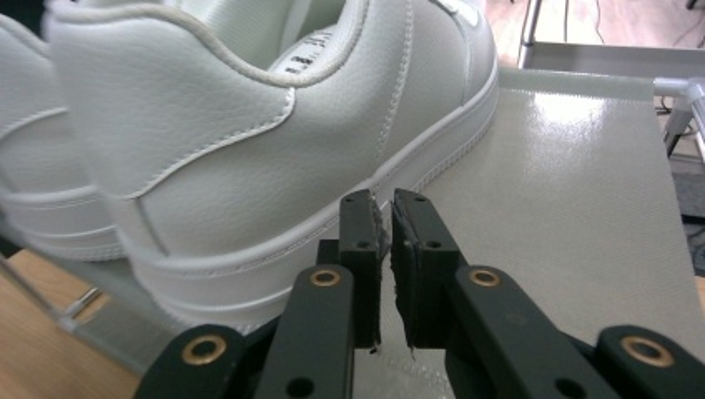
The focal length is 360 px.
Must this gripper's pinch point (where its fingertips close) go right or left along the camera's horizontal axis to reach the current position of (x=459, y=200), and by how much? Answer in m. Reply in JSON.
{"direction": "right", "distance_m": 0.046}

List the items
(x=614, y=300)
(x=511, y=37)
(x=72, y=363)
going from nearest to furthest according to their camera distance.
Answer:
1. (x=614, y=300)
2. (x=72, y=363)
3. (x=511, y=37)

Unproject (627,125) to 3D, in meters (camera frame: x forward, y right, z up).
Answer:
(0.208, 0.160, 0.043)

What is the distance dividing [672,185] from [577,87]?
0.102m

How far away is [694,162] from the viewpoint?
4.581ft

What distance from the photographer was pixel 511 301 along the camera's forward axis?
0.207ft

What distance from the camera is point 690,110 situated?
224 mm

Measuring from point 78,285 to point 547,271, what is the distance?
478 mm

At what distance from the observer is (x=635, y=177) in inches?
6.92

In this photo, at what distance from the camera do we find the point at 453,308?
0.237 ft

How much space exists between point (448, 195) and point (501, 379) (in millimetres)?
141

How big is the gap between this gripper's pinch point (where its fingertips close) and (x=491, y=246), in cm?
7.2

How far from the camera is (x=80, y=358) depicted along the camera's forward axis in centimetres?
34.0

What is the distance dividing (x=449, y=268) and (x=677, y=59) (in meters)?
1.784

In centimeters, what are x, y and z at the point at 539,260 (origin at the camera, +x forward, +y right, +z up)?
(14.9, 7.8, -2.5)

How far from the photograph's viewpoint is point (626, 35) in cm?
208.8

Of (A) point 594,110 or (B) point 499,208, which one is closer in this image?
(B) point 499,208

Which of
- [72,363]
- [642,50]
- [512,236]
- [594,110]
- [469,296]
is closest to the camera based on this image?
[469,296]

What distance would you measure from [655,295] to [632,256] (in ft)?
0.058

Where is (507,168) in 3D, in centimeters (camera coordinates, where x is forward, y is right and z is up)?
(19.5, 8.4, 1.6)

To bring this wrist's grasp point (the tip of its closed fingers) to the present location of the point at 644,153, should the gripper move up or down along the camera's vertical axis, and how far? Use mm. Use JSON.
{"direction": "up", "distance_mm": 30}

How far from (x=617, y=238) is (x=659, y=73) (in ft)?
5.515

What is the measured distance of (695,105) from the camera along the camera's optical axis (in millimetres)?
219

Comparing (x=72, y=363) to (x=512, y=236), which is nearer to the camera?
(x=512, y=236)

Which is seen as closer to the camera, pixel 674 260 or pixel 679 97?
pixel 674 260

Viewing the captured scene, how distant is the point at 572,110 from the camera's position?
22.7cm

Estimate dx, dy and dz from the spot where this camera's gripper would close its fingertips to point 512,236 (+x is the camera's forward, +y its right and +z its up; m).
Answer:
(0.048, 0.063, -0.010)
